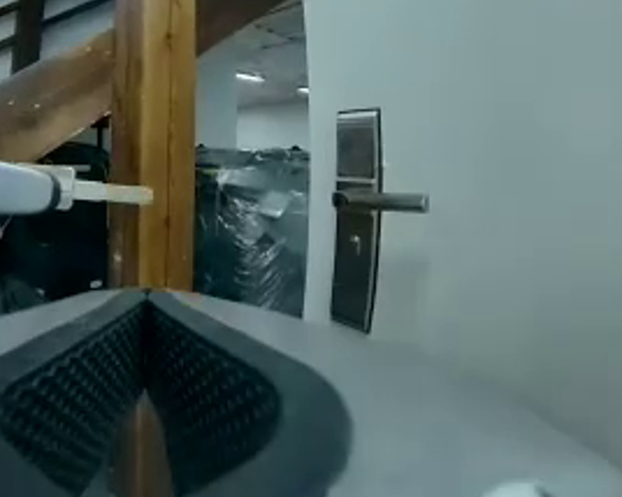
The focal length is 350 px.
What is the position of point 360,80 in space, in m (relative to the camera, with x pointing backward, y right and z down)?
(-0.524, 0.090, -0.248)

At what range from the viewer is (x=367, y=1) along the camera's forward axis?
0.477m

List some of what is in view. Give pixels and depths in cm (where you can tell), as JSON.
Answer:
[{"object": "key", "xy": [100, 196]}, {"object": "lock", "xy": [356, 217], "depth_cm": 57.3}]

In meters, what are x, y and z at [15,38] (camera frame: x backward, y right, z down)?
(-1.218, -1.587, -1.100)

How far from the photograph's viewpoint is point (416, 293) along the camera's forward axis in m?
0.549

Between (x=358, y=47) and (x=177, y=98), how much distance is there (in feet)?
1.377

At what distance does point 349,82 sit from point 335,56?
5.2 centimetres

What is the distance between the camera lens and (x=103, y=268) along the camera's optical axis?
1265mm

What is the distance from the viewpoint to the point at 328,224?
24.15 inches

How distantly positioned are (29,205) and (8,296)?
80.3 cm

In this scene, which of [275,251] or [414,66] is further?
[275,251]

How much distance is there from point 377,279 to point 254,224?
0.730 metres

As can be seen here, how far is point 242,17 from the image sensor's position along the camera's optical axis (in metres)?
1.000

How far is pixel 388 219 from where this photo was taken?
55.3cm

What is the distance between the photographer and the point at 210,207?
1.201 metres

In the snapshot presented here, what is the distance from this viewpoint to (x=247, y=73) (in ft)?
10.706

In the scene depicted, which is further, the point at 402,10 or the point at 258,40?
the point at 258,40

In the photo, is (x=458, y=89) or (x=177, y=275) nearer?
(x=458, y=89)
